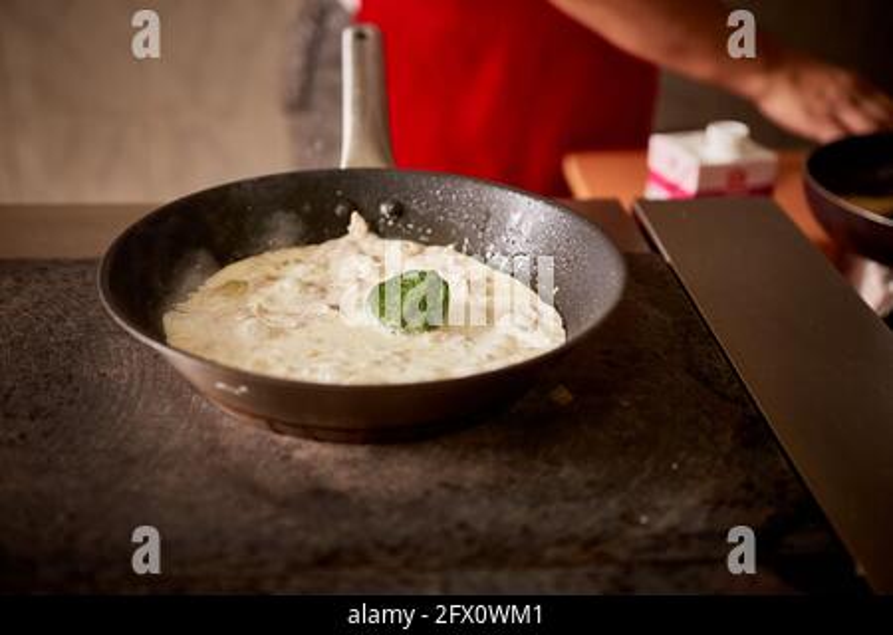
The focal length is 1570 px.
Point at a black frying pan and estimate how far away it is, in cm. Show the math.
Pixel: (326, 217)
Opposite edges: (100, 276), (620, 256)
Apparent span = √((620 − 100)² + (276 − 256)²) = 520 px
Real span ≈ 30.0 cm
Distance = focal length × real span / apparent span = 1570 × 30.0 / 520 = 90.6 cm
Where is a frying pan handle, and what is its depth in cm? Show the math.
Pixel: (364, 100)
Opposite edges: (360, 24), (368, 165)
Apparent span = √((368 − 360)² + (165 − 24)²) = 141 px
Real span ≈ 9.0 cm
Distance = focal length × real span / apparent span = 1570 × 9.0 / 141 = 100.2 cm
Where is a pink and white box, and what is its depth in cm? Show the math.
Pixel: (709, 163)
Opposite edges: (649, 165), (776, 161)
Apparent span = √((776 − 649)² + (165 − 161)²) = 127 px
Real span ≈ 9.8 cm
Distance = focal length × real span / apparent span = 1570 × 9.8 / 127 = 121.1 cm
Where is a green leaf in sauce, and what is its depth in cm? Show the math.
Pixel: (411, 300)
Opposite edges: (370, 304), (449, 298)
Apparent span = √((449 − 370)² + (304 − 298)²) = 79 px
Real span ≈ 4.3 cm
Distance = focal length × real span / apparent span = 1570 × 4.3 / 79 = 85.5 cm
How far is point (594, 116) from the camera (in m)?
1.427
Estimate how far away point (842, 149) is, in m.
1.137
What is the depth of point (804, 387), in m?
0.860
